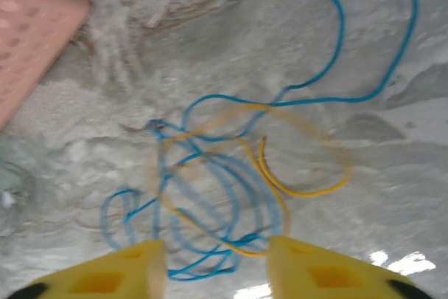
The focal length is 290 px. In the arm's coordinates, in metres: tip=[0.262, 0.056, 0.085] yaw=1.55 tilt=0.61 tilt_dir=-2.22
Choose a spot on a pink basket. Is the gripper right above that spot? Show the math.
Pink basket: at (32, 7)
Going straight down, the gripper lands at: (282, 194)
Offset right in the picture: about -0.139 m
Offset up in the picture: about 0.111 m
Picture right, in the arm's axes = (cos(yaw), sin(yaw)) = (cos(1.55), sin(1.55)) = (0.021, 1.000)
Picture up, in the arm's axes = (-sin(yaw), cos(yaw)) = (-1.000, 0.021)
Move = offset right * picture right + offset up * picture up = -0.139 * (0.021, 1.000) + 0.111 * (-1.000, 0.021) = (-0.114, -0.137) m
Goal = tip + move = (0.262, 0.056) + (-0.114, -0.137) = (0.148, -0.081) m
Distance to move = sqrt((-0.114)^2 + (-0.137)^2) = 0.178 m
Lined up (within 0.02 m)? 0.178 >= 0.02, so no
